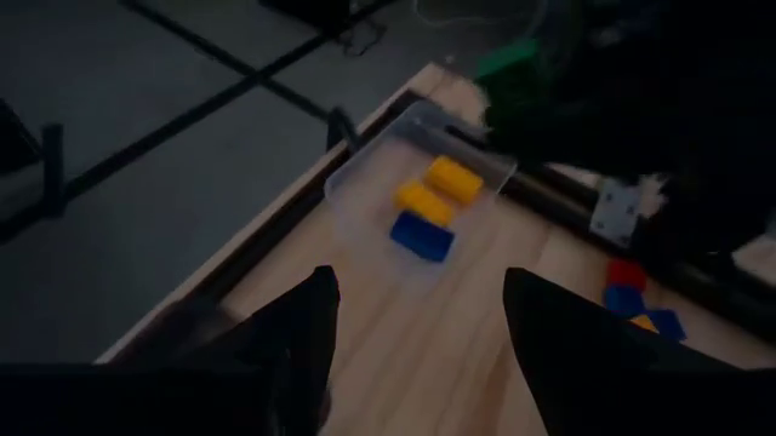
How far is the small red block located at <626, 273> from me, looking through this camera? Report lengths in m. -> 0.441m
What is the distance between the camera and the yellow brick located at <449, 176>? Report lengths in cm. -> 47.1cm
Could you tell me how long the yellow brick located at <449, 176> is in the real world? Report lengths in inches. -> 2.5in
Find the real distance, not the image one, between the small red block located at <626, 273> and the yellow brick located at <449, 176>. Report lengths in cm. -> 22.9cm
